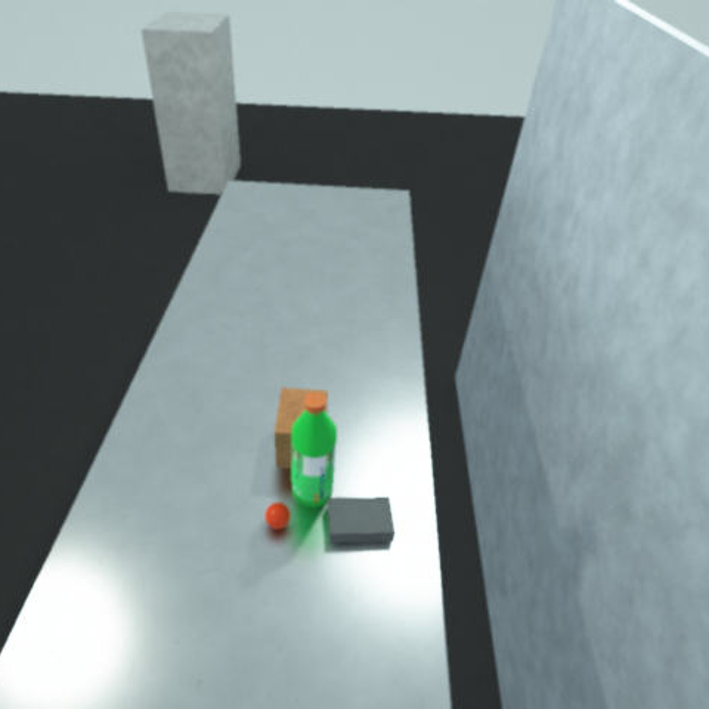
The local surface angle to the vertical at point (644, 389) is 0°.
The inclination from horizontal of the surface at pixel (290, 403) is 0°.
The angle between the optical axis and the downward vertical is 48°.
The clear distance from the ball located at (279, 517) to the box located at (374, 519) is 61 millimeters.
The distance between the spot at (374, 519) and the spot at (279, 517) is 148 millimeters.
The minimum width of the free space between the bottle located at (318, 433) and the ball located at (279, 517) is 30 millimeters.
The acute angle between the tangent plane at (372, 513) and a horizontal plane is 0°.
